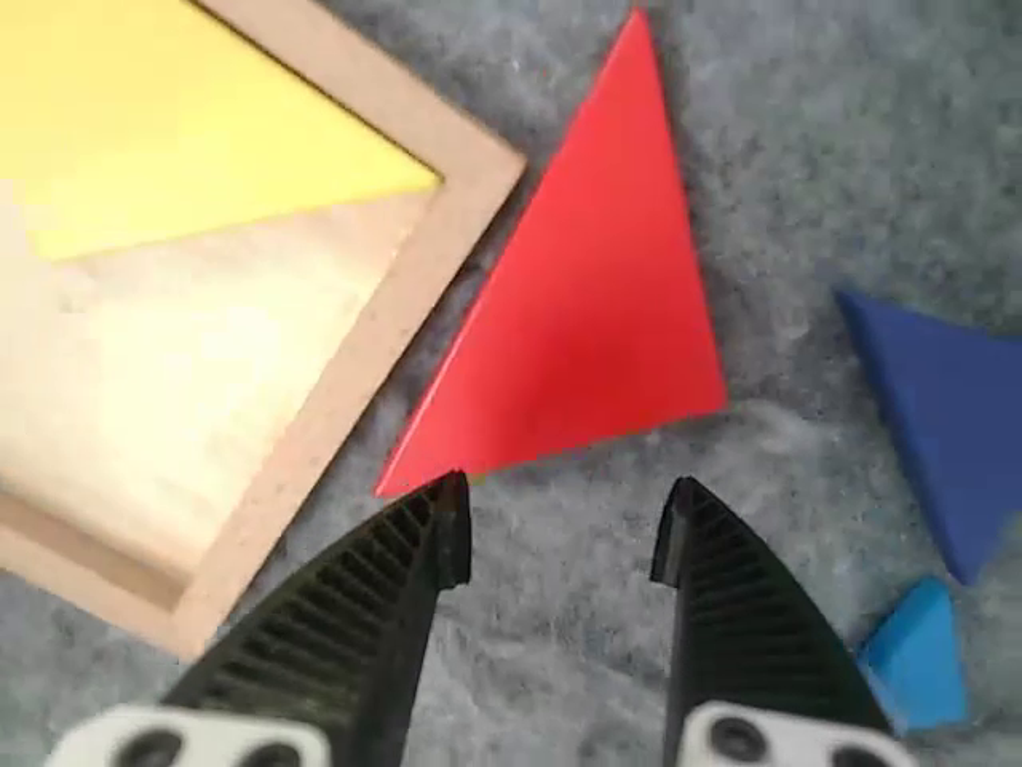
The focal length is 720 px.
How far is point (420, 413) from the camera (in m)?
0.136
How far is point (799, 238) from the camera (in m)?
0.132
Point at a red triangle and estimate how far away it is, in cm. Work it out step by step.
Pixel: (583, 306)
Endpoints: (503, 249), (721, 366)
Size in pixels = √((721 - 503)² + (366 - 249)²) = 247 px
Real size ≈ 4.6 cm
Distance = focal length × real size / size in pixels = 720 × 4.6 / 247 = 13.4 cm
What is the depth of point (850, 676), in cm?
8.4
